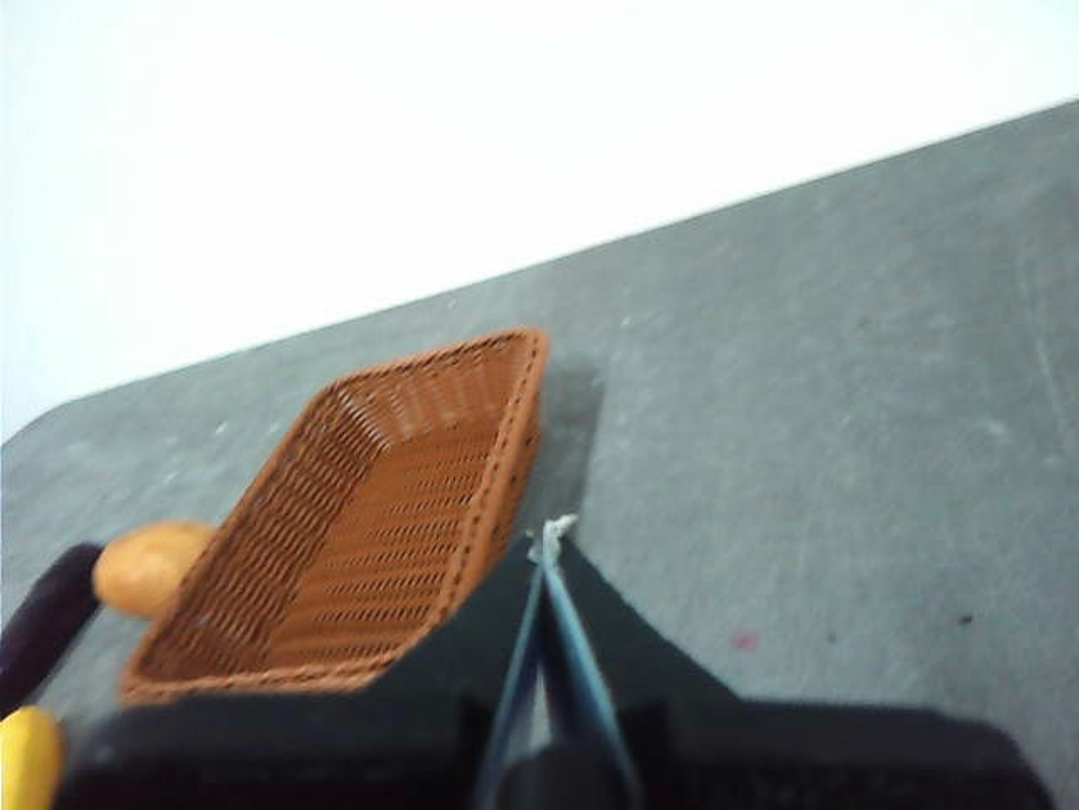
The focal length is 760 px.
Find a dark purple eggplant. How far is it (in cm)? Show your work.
Pixel: (58, 606)
Opposite edges: (17, 608), (68, 645)
Size in pixels = √((68 − 17)² + (645 − 608)²) = 63 px
Physical size ≈ 4.1 cm
Distance = focal length × physical size ÷ size in pixels = 760 × 4.1 ÷ 63 = 49.5 cm
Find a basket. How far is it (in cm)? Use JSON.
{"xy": [376, 515], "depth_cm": 49.8}
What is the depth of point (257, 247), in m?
0.84
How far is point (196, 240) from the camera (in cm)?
84.3
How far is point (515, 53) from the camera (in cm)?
68.4
